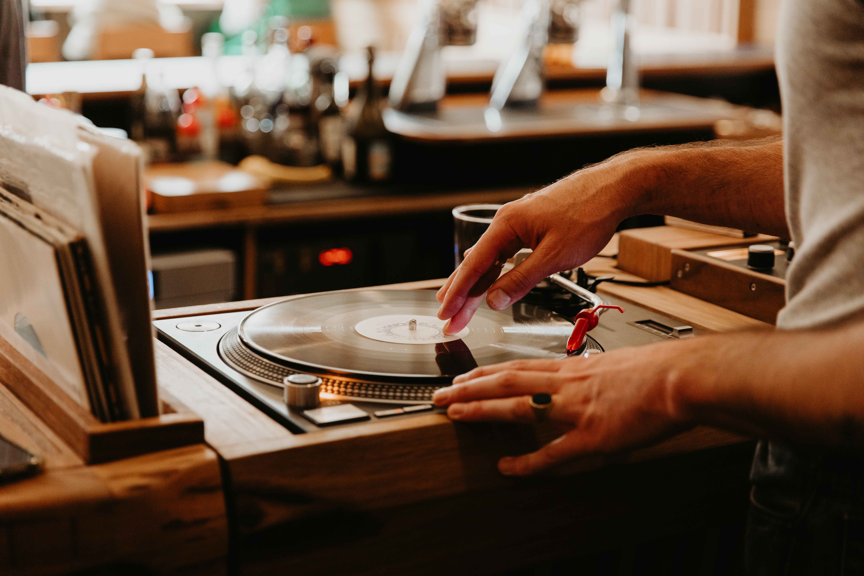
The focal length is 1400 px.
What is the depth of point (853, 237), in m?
1.133
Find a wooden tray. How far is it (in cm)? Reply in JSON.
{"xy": [203, 187], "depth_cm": 241.3}
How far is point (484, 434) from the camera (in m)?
1.181
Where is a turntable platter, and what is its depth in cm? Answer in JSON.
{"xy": [390, 337], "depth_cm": 131.8}
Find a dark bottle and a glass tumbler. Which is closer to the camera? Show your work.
Dark bottle: at (366, 135), depth ≈ 265.7 cm
Glass tumbler: at (470, 226), depth ≈ 145.8 cm
Depths: 145.8 < 265.7
Closer: glass tumbler
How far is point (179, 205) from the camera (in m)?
2.346
